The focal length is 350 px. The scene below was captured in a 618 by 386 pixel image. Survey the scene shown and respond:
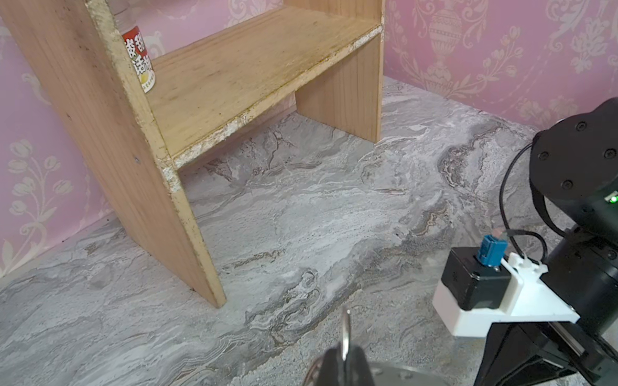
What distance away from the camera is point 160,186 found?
0.34 metres

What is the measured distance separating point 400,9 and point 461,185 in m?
0.47

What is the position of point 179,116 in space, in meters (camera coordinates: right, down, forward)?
(-0.130, -0.075, 0.373)

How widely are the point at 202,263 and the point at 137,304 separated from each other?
5.50 inches

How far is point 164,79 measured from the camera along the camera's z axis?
435 millimetres

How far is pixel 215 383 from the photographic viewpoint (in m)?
0.41

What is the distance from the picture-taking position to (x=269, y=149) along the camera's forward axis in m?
0.69

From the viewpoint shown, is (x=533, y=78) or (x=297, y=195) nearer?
(x=297, y=195)

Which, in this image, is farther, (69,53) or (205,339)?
(205,339)

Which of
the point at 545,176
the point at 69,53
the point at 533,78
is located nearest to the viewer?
the point at 545,176

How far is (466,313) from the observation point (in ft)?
0.72

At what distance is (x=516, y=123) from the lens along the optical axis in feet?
2.21

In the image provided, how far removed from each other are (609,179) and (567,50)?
0.58 metres

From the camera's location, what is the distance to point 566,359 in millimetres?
254

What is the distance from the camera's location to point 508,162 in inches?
23.47

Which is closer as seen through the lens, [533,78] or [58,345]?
[58,345]

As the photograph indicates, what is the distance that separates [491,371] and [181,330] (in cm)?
34.3

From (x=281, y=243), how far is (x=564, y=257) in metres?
0.36

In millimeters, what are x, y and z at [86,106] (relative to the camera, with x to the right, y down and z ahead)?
(-202, -77, 345)

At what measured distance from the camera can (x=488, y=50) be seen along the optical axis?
70.5 centimetres

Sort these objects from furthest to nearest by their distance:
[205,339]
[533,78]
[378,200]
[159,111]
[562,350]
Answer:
[533,78] → [378,200] → [205,339] → [159,111] → [562,350]

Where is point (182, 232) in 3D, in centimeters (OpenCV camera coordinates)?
(-12.4, 3.5, 37.7)

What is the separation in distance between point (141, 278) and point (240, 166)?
0.23 meters
